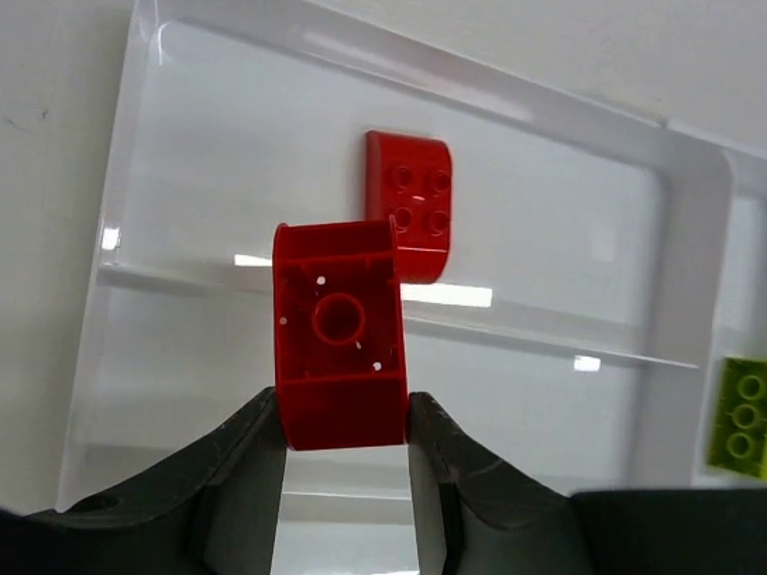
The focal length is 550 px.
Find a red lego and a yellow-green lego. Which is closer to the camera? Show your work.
Red lego: pixel (339, 319), depth ≈ 14.1 cm
Yellow-green lego: pixel (752, 443), depth ≈ 29.1 cm
Compare the depths: 14.1 < 29.1
Answer: red lego
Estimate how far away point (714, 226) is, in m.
0.26
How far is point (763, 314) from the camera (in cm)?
31.3
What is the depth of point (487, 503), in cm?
7.4
